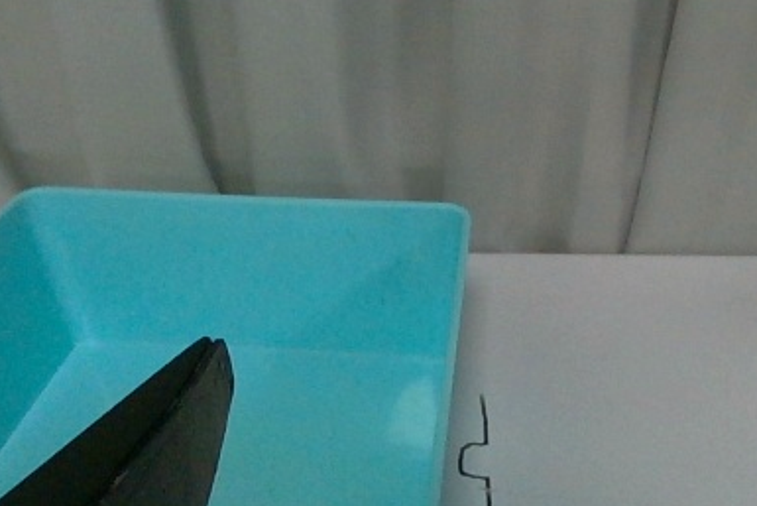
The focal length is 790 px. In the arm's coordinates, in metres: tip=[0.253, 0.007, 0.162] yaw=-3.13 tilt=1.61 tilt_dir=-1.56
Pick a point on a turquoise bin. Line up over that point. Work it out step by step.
Turquoise bin: pixel (93, 367)
Spot straight below the gripper: below the picture
Gap right in the picture ≈ -0.217 m
Gap up in the picture ≈ 0.268 m
Picture right, in the arm's axes = (cos(yaw), sin(yaw)) = (cos(-3.13), sin(-3.13)) = (-1.000, -0.012)
Picture up, in the arm's axes = (-sin(yaw), cos(yaw)) = (0.012, -1.000)
Move = gap right × picture right + gap up × picture up = -0.217 × (-1.000, -0.012) + 0.268 × (0.012, -1.000) = (0.220, -0.265) m
Goal = tip + move = (0.253, 0.007) + (0.220, -0.265) = (0.473, -0.258) m
Distance to move = √(0.220² + (-0.265)²) = 0.344 m
Lined up before moving (within 0.02 m)? 0.344 ≥ 0.02, so no
